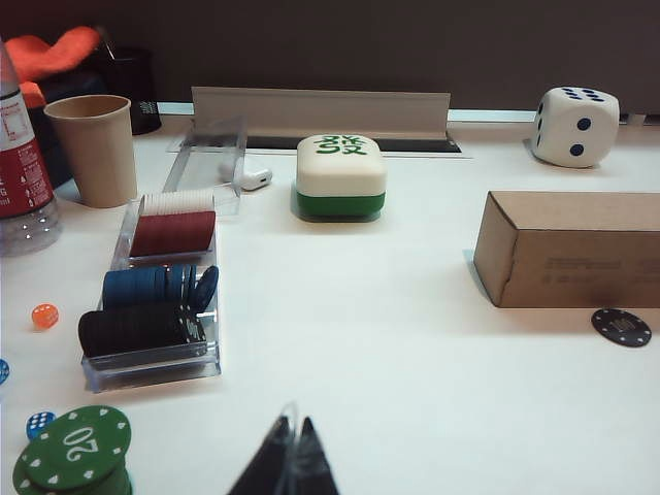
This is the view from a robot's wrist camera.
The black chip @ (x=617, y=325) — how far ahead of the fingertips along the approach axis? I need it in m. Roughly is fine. 0.21
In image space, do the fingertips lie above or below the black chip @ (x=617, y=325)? below
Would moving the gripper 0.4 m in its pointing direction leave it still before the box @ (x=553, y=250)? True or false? false
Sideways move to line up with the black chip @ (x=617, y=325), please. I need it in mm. 207 right
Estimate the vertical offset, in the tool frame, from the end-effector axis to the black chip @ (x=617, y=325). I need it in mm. 133 down
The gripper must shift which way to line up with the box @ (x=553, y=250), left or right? right
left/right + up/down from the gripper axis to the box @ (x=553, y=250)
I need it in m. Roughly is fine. 0.16 right, 0.08 down
